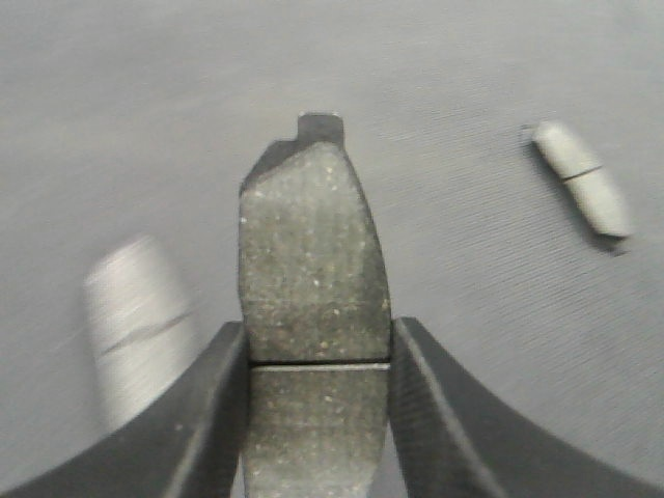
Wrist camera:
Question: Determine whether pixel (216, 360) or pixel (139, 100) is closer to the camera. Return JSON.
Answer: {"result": "pixel (216, 360)"}

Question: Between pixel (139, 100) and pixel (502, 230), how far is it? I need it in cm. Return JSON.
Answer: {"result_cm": 25.6}

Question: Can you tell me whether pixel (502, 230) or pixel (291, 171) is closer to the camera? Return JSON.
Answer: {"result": "pixel (291, 171)"}

